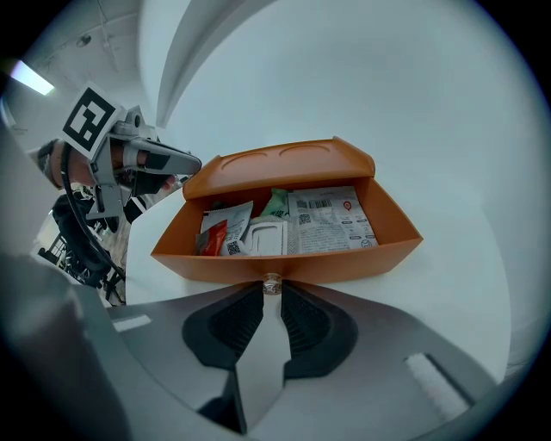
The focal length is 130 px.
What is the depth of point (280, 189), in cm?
17.3
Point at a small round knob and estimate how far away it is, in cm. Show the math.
Position in the image: (272, 282)
Edges: (271, 295), (273, 273)
Size in pixels = sqrt((273 - 271)^2 + (295 - 273)^2) = 22 px
Physical size: about 1.6 cm
Distance from the camera = focal length * physical size / size in pixels = 130 * 1.6 / 22 = 9.5 cm
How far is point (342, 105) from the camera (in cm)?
26.8
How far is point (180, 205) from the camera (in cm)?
28.4
